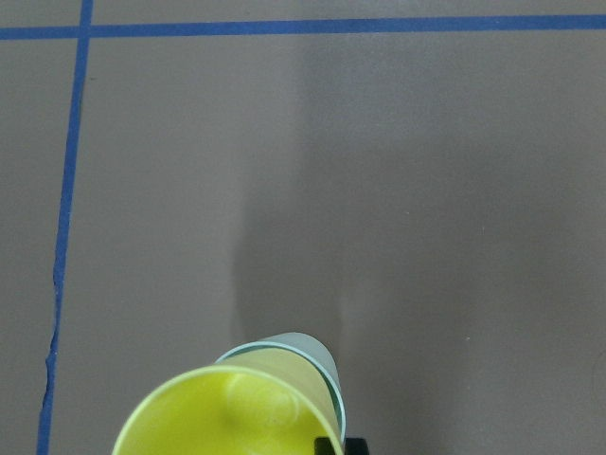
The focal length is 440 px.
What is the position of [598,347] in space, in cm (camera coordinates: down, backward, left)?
(7.8, -28.1, -19.1)

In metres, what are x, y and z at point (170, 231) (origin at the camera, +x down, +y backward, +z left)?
(0.004, -0.327, 0.099)

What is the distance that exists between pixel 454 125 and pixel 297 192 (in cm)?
11.8

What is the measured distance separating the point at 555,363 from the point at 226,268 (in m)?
0.230

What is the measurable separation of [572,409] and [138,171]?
34.4 cm

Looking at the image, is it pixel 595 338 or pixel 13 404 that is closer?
pixel 595 338

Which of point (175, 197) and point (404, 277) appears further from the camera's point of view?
point (175, 197)

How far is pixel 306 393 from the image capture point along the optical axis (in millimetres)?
167

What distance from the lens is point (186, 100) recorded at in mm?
331

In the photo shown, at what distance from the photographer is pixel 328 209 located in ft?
1.019

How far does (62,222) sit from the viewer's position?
0.340 m

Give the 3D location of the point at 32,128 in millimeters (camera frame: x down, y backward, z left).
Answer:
(-78, -348, 216)

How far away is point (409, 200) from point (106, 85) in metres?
0.248

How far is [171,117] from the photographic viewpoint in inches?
13.06

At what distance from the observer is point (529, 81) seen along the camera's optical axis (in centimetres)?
29.6

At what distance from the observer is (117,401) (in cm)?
32.5

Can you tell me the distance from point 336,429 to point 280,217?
172 mm

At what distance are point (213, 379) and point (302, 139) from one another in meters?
0.180

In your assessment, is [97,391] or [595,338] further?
[97,391]

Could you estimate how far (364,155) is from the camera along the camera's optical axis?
30.9cm

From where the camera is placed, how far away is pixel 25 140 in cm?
34.9
